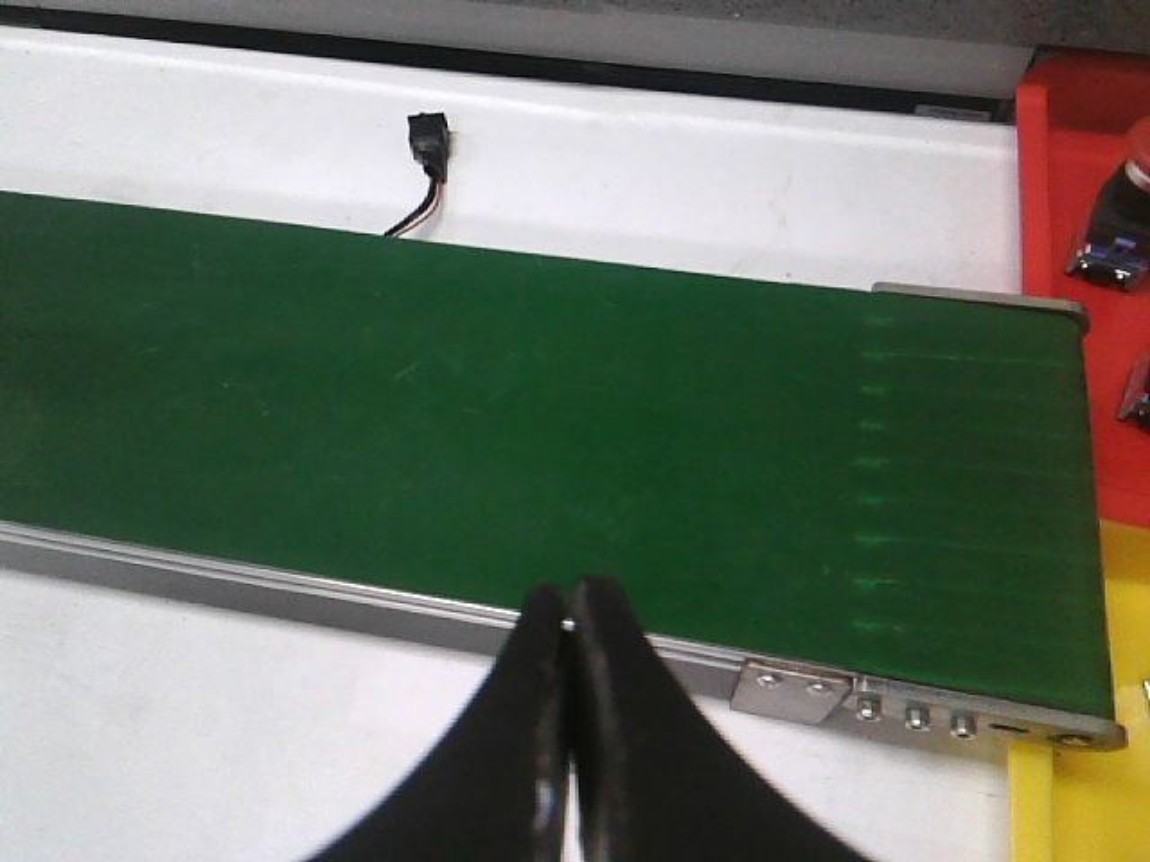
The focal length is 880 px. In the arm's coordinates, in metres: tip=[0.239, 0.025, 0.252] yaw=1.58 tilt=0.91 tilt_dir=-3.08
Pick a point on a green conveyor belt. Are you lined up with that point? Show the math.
Green conveyor belt: at (836, 476)
Spot straight below the gripper: (639, 824)
Error right in the image ≈ 0.075 m
Error up in the image ≈ 0.107 m
Image right, in the arm's axes = (cos(yaw), sin(yaw)) = (cos(1.58), sin(1.58)) = (-0.009, 1.000)
Image up, in the arm's axes = (-sin(yaw), cos(yaw)) = (-1.000, -0.009)
Move = error right × image right + error up × image up = 0.075 × (-0.009, 1.000) + 0.107 × (-1.000, -0.009) = (-0.108, 0.074) m
Target = tip + move = (0.239, 0.025) + (-0.108, 0.074) = (0.131, 0.099) m
Distance to move = √((-0.108)² + 0.074²) = 0.131 m
Lined up (within 0.02 m)? 0.131 ≥ 0.02, so no
